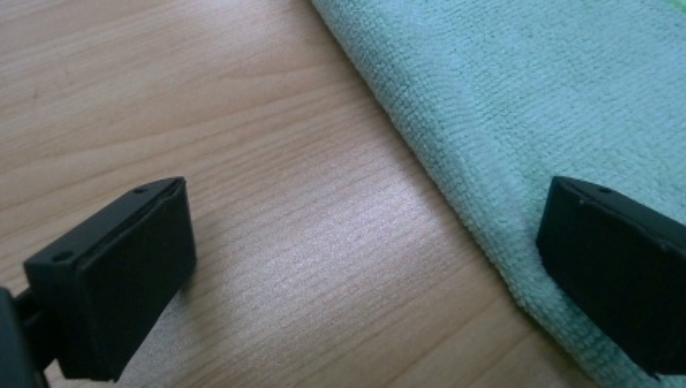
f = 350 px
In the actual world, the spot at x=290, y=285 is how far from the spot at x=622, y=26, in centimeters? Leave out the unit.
14.3

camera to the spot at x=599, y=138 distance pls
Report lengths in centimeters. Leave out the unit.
10.1

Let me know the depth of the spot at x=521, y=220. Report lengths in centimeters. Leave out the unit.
8.8

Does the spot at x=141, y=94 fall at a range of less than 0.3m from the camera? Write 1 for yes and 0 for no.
1

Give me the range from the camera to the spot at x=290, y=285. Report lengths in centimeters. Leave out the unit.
9.4

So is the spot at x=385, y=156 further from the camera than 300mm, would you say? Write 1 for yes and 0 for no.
0

